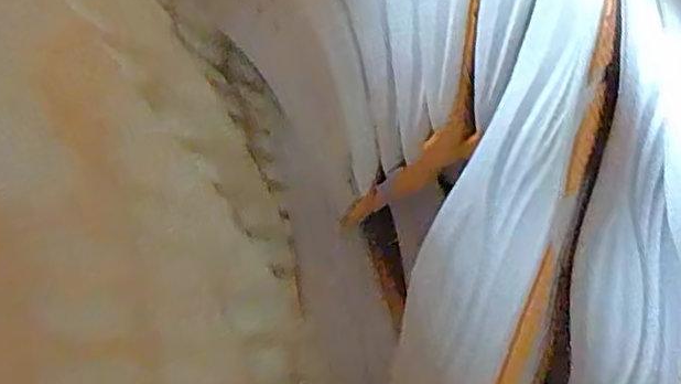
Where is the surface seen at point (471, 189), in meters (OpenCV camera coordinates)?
(0.056, -0.001, 0.291)

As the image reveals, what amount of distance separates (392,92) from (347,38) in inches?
1.40

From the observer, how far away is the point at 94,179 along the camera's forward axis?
234mm

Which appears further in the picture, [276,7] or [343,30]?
[276,7]

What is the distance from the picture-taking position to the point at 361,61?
1.074 ft

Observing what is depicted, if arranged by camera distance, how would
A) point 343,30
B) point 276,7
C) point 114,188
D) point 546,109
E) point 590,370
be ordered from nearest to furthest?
1. point 114,188
2. point 546,109
3. point 590,370
4. point 343,30
5. point 276,7

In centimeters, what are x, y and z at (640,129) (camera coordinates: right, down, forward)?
(13.1, -2.7, 29.1)

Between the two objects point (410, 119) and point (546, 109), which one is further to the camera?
point (410, 119)

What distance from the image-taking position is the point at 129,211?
0.809 feet

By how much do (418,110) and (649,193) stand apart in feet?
0.354

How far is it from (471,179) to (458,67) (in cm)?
5.2

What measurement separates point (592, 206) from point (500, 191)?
4.9 cm

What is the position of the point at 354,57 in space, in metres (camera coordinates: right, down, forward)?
(0.007, -0.065, 0.329)

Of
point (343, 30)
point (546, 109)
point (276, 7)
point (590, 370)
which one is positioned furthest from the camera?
point (276, 7)

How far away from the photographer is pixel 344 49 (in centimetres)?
33.0

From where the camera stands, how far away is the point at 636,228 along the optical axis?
294 mm

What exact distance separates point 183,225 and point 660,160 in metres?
0.201

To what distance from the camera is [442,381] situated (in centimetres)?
29.1

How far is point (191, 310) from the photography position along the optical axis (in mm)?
263

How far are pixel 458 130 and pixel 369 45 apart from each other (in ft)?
0.194

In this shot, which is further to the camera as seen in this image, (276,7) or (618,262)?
(276,7)

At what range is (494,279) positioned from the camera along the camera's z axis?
28.0 cm

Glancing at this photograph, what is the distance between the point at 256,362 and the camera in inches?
11.60
